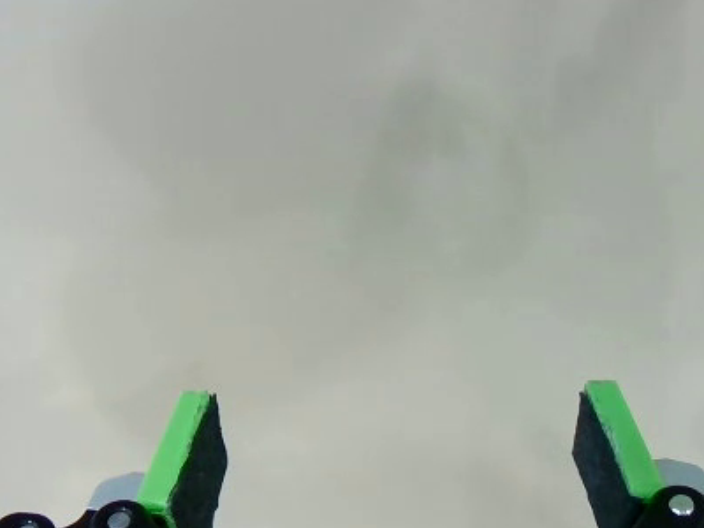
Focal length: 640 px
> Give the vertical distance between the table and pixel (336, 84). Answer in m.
0.000
